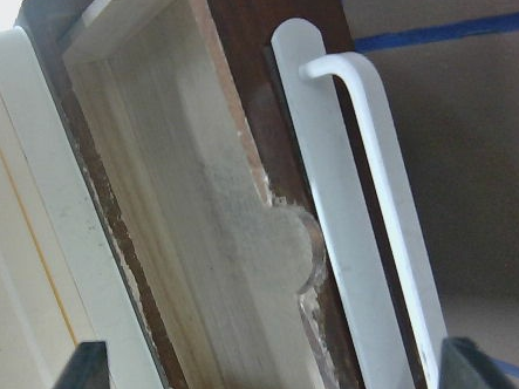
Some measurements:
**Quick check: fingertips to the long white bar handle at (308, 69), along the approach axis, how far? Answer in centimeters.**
8.5 cm.

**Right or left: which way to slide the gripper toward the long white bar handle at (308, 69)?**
Right.

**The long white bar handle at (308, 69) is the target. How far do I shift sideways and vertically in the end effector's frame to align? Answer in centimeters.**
Right: 1.8 cm and up: 8.1 cm.

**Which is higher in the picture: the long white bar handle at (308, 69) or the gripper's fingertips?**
The long white bar handle at (308, 69).

